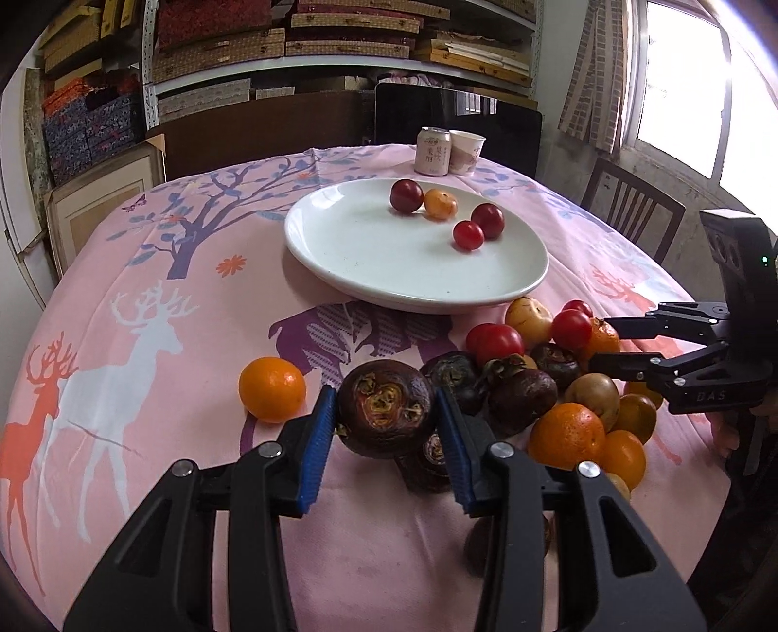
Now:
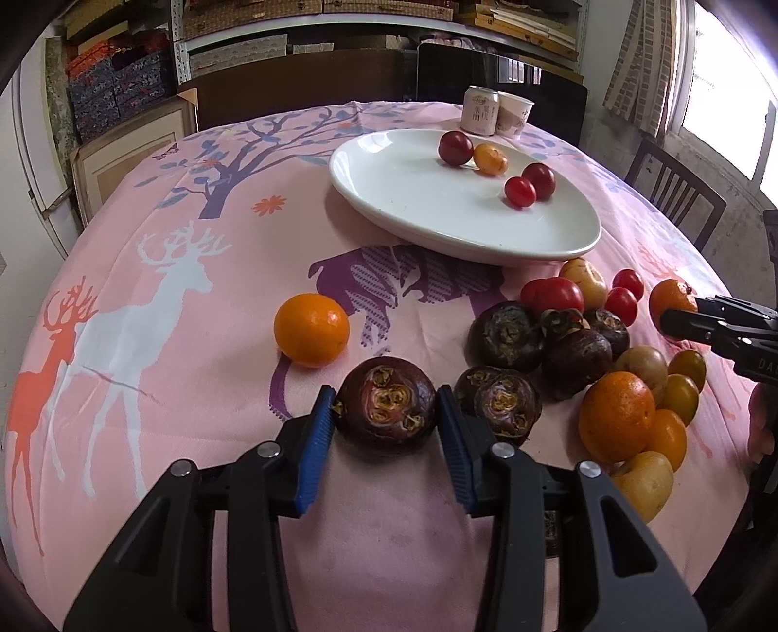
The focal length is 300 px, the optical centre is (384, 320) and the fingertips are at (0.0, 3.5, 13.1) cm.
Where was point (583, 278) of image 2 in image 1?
[528, 317]
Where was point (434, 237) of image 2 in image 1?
[383, 296]
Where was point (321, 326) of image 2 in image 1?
[279, 387]
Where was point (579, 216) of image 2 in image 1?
[527, 253]
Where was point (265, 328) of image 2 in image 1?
[232, 388]
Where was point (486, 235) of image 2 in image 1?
[433, 285]
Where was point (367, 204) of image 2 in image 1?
[319, 267]
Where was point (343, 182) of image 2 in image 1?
[296, 244]
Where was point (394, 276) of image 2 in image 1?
[347, 332]
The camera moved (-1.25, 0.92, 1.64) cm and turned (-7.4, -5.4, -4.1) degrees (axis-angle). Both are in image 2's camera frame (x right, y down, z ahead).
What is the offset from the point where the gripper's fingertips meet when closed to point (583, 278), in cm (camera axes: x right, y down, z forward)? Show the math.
Match in image 1: (528, 317)
Lens distortion: too large to triangulate
Estimated depth ≈ 16.7 cm
Right of the camera ≈ 13.3 cm
Down from the camera ≈ -2.8 cm
From the fingertips = (right, down, depth) − fingertips = (13.3, -2.8, 16.7) − (0.0, 3.5, 13.1) = (13.3, -6.3, 3.6) cm
Between the fingers? no
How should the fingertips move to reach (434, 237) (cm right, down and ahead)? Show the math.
Match in image 1: (383, 296)
Lens distortion: too large to triangulate
Estimated depth ≈ 16.8 cm
Right of the camera ≈ 2.9 cm
Down from the camera ≈ -4.8 cm
From the fingertips = (right, down, depth) − fingertips = (2.9, -4.8, 16.8) − (0.0, 3.5, 13.1) = (2.9, -8.3, 3.7) cm
Between the fingers? no
